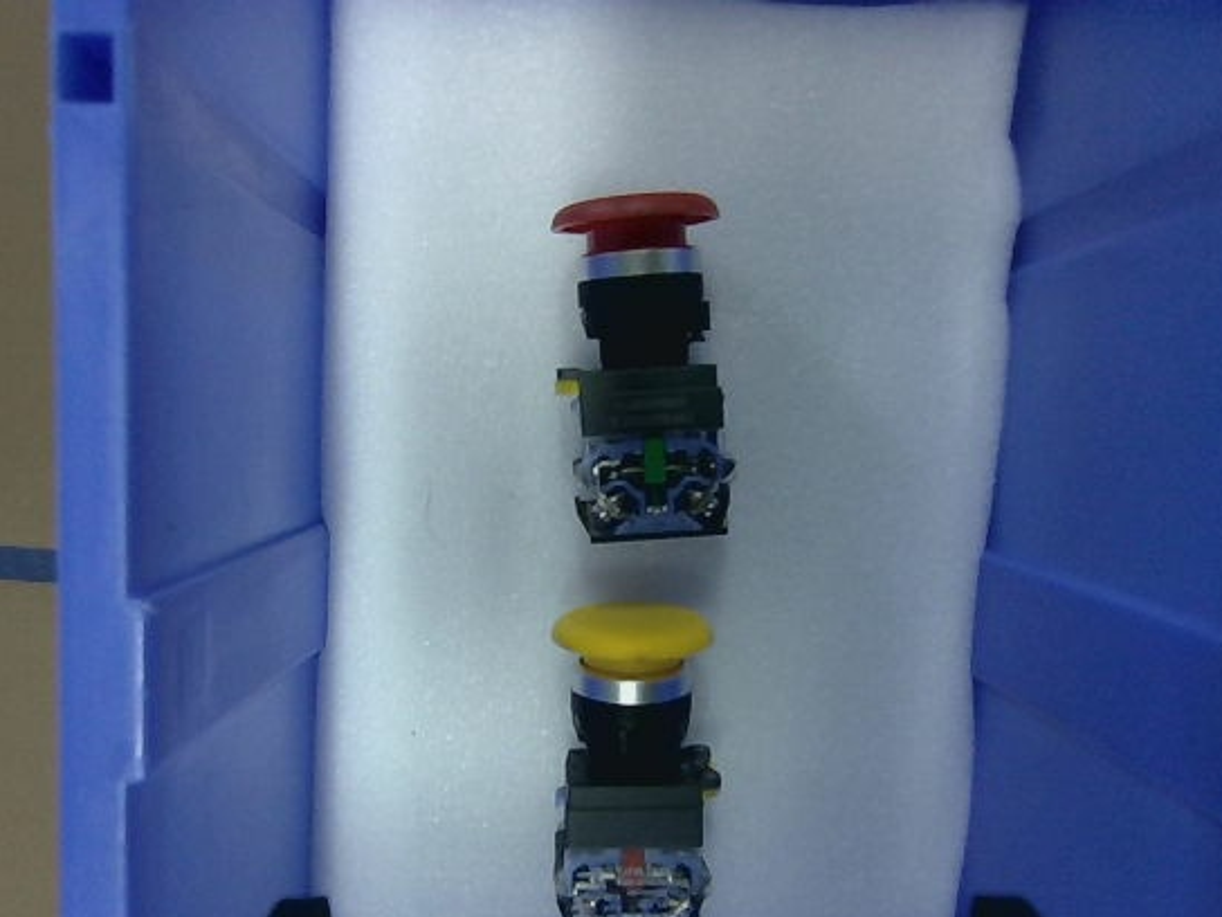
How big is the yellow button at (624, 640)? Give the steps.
Physical span: about 3.6 cm
Edges: (555, 640), (710, 640)
Span in pixels = 710 - 555 = 155 px
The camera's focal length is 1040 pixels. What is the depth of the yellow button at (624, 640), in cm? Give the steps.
Distance from the camera = focal length * physical span / span in pixels = 1040 * 3.6 / 155 = 24.2 cm
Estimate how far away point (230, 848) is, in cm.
21.4
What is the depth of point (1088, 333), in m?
0.22
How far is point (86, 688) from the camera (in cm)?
16.4
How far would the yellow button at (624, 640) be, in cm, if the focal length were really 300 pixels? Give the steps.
Distance from the camera = focal length * physical span / span in pixels = 300 * 3.6 / 155 = 7.0 cm
